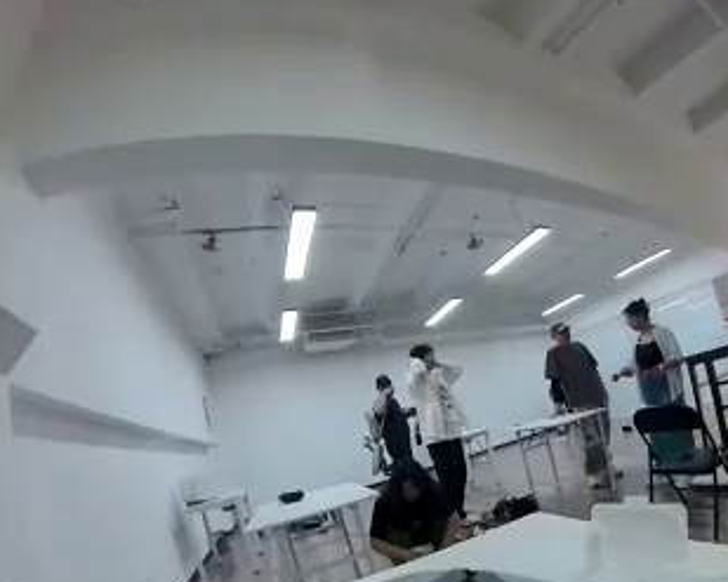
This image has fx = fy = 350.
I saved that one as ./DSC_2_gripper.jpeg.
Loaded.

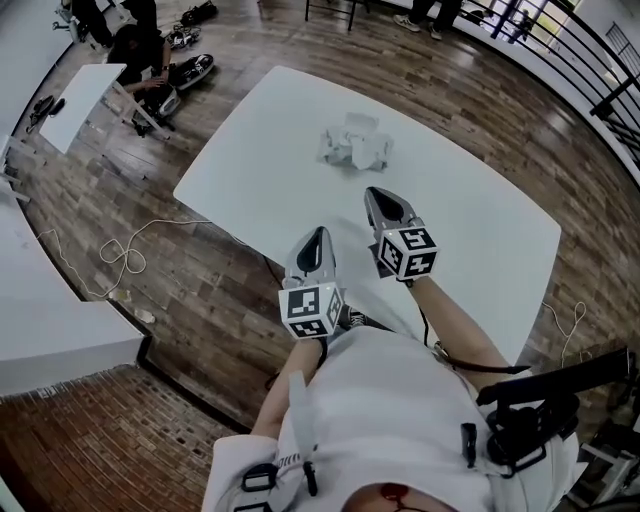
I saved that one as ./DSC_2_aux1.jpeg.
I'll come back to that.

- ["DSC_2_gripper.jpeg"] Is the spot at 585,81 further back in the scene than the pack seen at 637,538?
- yes
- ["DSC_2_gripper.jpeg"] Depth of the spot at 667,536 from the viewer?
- about 0.16 m
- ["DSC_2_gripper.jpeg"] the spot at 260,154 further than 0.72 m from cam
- yes
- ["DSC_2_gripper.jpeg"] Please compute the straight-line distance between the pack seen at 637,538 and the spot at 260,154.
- about 1.58 m
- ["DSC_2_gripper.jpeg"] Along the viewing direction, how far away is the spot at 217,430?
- about 5.37 m
